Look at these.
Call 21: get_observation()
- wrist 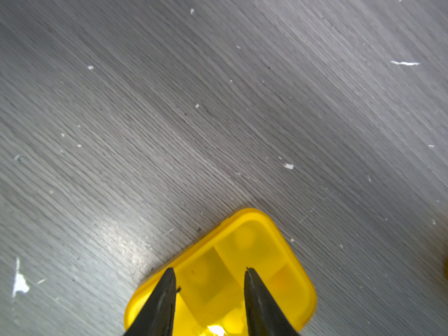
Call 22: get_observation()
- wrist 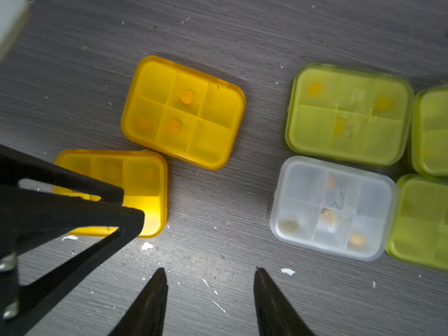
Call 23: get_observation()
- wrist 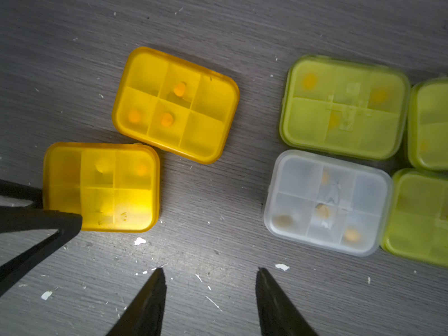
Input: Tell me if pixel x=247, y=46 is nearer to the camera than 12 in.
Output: Yes.
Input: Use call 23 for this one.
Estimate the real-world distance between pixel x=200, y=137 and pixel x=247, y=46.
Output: Roughly 3.6 in in a straight line.
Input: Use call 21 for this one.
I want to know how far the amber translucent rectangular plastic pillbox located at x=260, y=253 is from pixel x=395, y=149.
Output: Somewhere around 4.7 in.
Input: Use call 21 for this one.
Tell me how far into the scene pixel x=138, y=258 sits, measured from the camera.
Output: The depth is 4.4 in.
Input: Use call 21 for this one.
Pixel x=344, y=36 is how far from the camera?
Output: 5.3 in or so.
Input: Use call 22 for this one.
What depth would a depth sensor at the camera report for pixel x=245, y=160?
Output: Maybe 6.9 in.
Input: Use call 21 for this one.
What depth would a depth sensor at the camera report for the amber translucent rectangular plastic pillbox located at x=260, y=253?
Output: Depth: 4.3 in.
